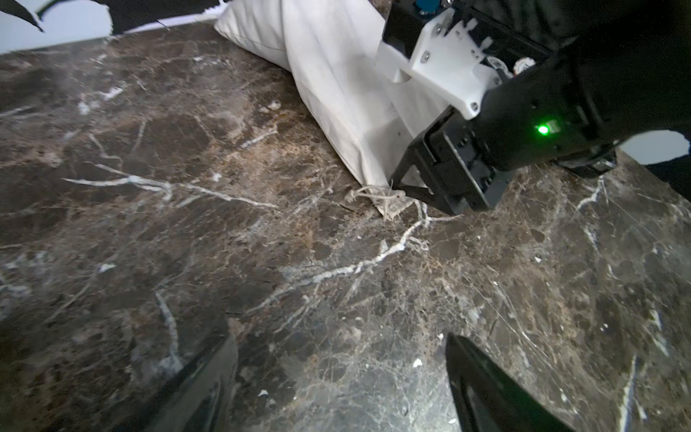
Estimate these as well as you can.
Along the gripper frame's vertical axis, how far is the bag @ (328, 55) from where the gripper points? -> up 11.0 centimeters
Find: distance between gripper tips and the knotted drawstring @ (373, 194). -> 17.1 centimeters
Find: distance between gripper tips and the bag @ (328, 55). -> 27.5 centimeters
